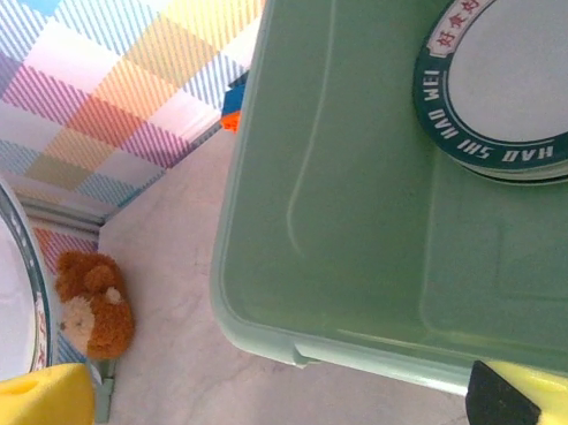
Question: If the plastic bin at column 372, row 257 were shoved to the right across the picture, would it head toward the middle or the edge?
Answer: the edge

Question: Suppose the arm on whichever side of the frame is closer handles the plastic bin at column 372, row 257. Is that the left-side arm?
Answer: no

